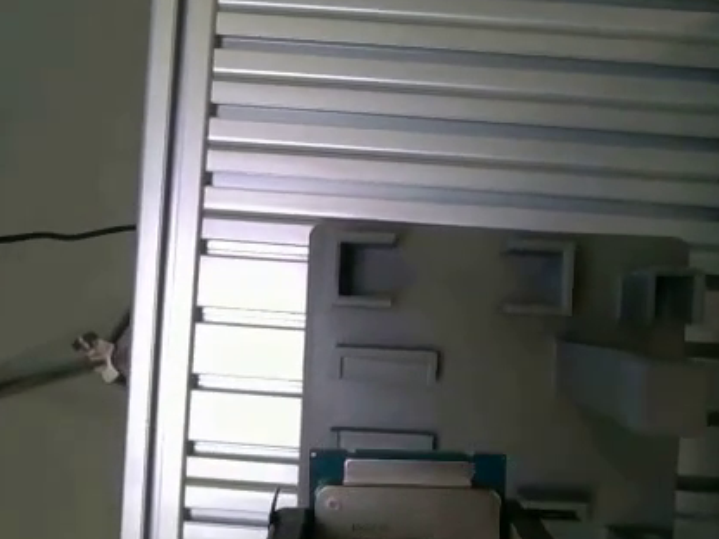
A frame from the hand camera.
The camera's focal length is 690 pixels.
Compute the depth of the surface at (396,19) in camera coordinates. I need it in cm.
The surface at (396,19) sits about 40.6 centimetres away.
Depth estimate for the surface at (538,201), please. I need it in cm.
The depth is 40.0 centimetres.
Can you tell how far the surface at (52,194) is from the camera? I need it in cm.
Approximately 124.1 centimetres.
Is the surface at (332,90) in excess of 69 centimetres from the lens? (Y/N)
N
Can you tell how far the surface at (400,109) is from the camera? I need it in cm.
It's about 40.4 centimetres away.
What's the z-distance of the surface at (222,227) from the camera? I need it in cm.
It's roughly 40.1 centimetres from the lens.
